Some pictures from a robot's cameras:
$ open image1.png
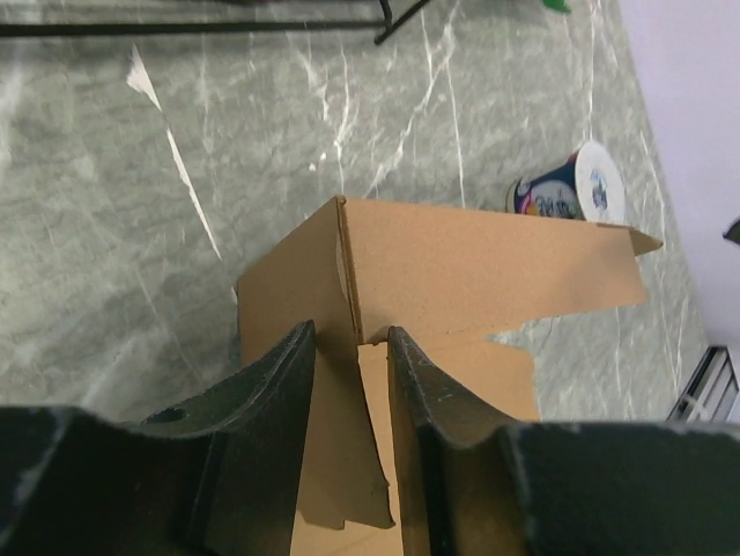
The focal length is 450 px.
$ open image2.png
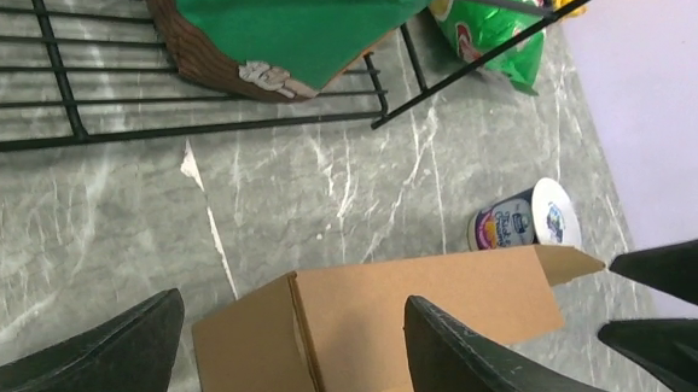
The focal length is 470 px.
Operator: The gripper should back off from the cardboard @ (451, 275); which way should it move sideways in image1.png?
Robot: left
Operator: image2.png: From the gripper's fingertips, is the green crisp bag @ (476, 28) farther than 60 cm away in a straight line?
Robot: no
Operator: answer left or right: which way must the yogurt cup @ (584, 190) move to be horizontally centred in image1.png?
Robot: left
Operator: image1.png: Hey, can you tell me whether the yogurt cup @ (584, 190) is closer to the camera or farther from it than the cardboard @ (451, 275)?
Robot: farther
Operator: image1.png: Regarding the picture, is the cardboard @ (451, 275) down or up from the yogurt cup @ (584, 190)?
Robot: down
